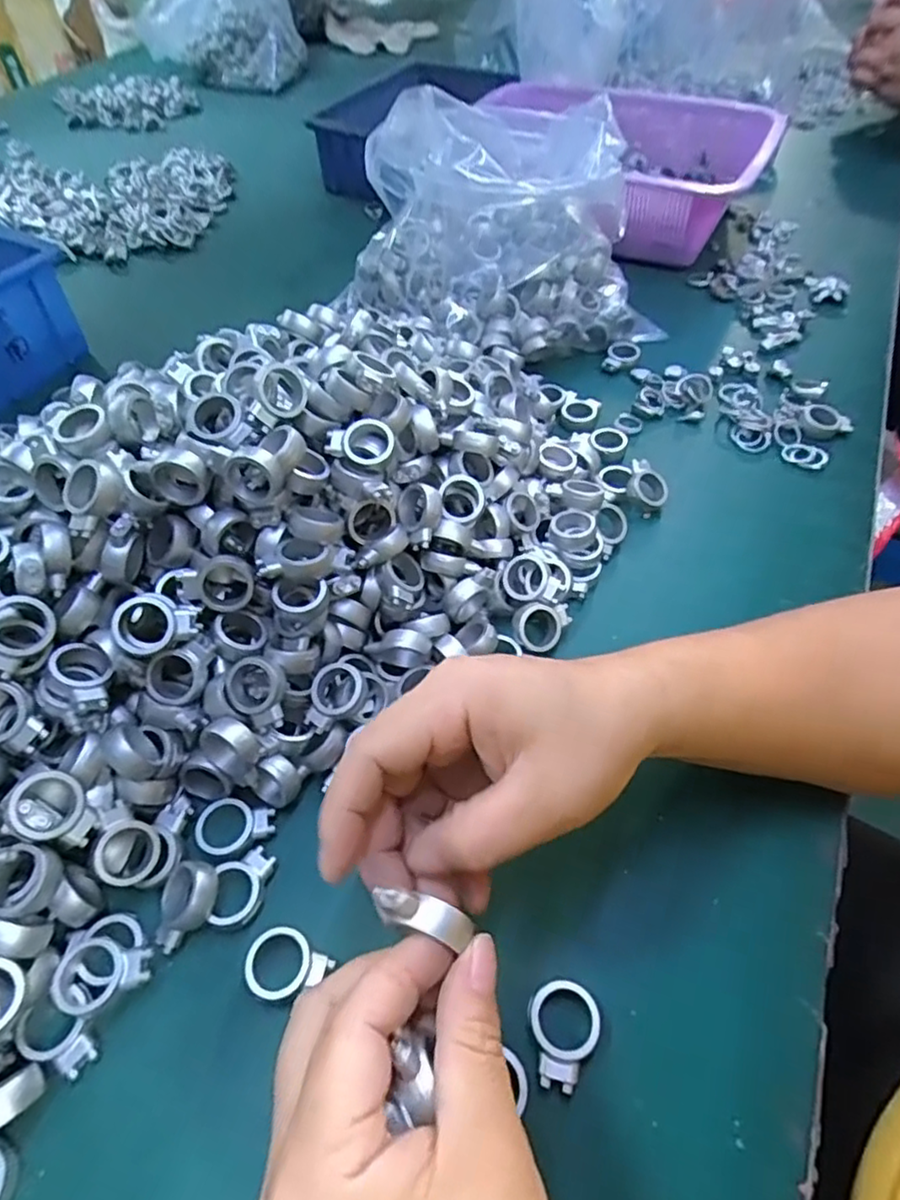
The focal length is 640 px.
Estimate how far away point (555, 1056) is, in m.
0.24
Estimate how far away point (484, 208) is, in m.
0.41
